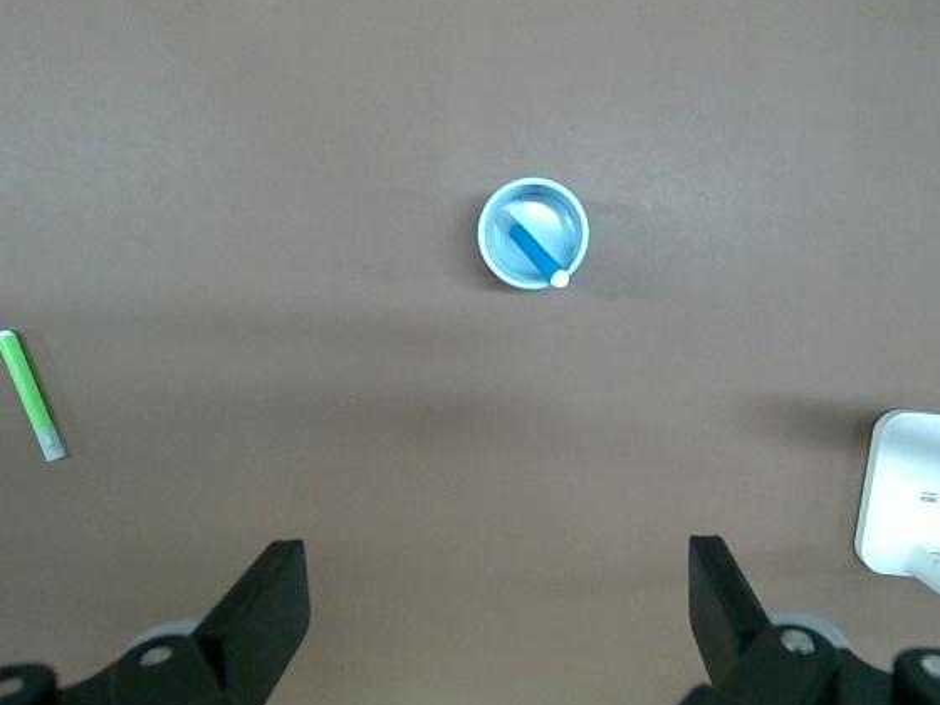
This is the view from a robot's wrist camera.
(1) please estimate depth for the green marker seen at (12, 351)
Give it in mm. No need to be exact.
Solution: Approximately 612mm
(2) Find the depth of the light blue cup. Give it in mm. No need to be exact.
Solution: Approximately 609mm
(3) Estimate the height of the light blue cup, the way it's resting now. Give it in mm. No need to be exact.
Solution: Approximately 112mm
